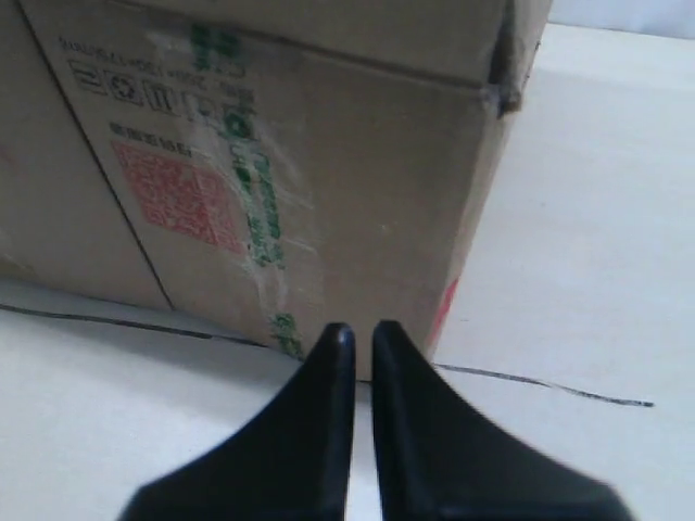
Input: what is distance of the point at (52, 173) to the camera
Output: roughly 208 millimetres
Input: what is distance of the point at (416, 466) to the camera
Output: roughly 62 millimetres
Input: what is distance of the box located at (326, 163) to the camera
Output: roughly 163 millimetres
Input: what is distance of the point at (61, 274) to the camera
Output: roughly 276 millimetres
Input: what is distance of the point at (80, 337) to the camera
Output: roughly 281 millimetres
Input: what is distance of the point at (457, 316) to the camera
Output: roughly 288 millimetres
